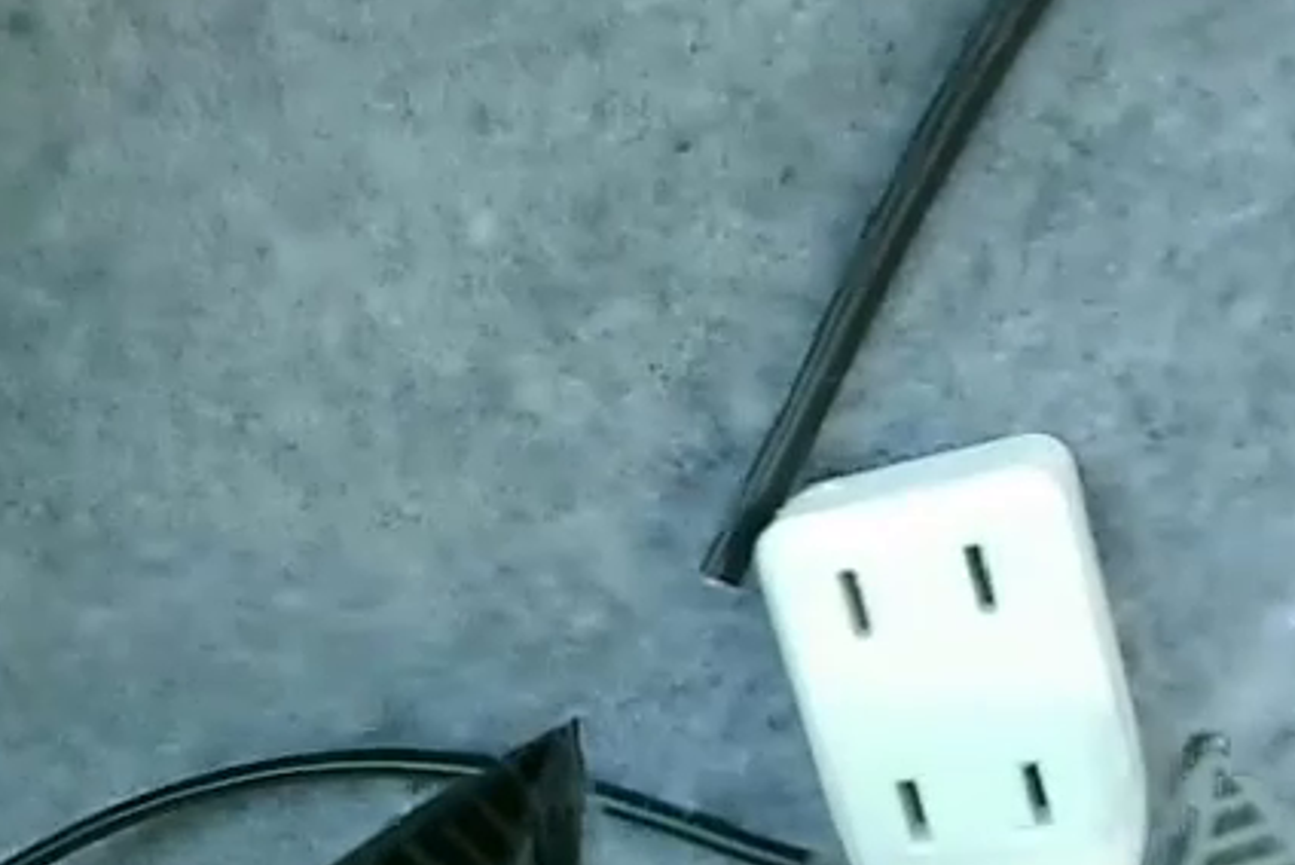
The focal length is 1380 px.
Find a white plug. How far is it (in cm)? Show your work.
Position in the image: (933, 588)
Opposite edges: (819, 766), (1128, 694)
Apparent size = sqrt((1128 - 819)^2 + (766 - 694)^2) = 317 px
Real size ≈ 3.1 cm
Depth = focal length * real size / apparent size = 1380 * 3.1 / 317 = 13.5 cm
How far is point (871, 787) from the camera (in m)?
0.14
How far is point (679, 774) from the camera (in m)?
0.17
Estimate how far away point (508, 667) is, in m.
0.17
